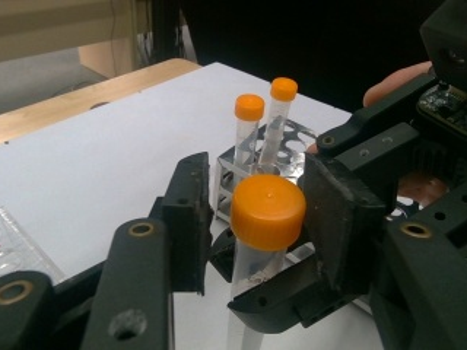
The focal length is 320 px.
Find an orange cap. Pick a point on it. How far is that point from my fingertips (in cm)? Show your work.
Where the fingertips would meet: pixel (252, 180), depth ≈ 11.2 cm
Orange cap: pixel (269, 203), depth ≈ 7.9 cm
Forward = object depth - fingertip depth = 7.9 - 11.2 = -3.3 cm
Right of the fingertips ≈ 0.1 cm
Down from the fingertips ≈ 0.5 cm
Distance = √(forward² + right² + down²) = √((-3.3)² + 0.1² + 0.5²) = 3.3 cm
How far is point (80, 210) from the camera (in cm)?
29.7
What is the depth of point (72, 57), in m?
2.280
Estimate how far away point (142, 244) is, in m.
0.068
